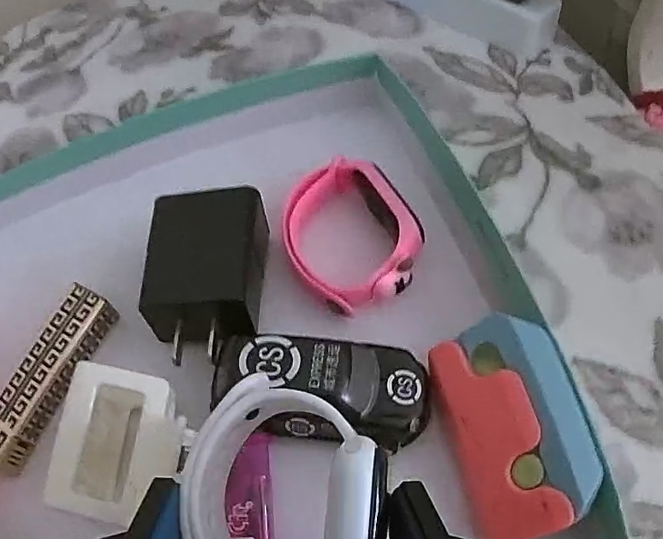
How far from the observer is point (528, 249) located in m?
0.21

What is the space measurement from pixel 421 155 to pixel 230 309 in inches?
4.36

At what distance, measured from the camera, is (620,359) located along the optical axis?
18.6 centimetres

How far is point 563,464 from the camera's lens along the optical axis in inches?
5.33

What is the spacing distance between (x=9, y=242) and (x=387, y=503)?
227 millimetres

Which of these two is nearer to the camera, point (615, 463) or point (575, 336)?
point (615, 463)

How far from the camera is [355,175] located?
218mm

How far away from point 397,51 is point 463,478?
234 mm

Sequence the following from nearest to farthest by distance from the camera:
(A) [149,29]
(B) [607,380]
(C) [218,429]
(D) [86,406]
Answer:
(C) [218,429], (D) [86,406], (B) [607,380], (A) [149,29]

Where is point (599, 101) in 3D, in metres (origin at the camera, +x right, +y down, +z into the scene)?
(0.154, -0.101, 0.266)

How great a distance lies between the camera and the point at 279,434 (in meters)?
0.17

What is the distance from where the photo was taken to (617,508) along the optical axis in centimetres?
13.1

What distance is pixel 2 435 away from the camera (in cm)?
16.4

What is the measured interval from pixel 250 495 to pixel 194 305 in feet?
0.22

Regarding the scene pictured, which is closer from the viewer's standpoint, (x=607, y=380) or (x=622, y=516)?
(x=622, y=516)

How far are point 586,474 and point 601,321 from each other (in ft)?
0.27

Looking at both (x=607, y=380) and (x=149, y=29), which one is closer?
(x=607, y=380)

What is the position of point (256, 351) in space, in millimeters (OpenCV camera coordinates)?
(-23, 26, 163)

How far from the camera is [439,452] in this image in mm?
170

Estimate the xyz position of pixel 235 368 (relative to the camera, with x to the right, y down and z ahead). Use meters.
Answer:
(-0.030, 0.031, 0.161)

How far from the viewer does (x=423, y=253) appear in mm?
213

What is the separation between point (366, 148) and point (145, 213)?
10.7 centimetres

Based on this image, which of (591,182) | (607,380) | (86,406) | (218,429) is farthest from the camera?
(591,182)
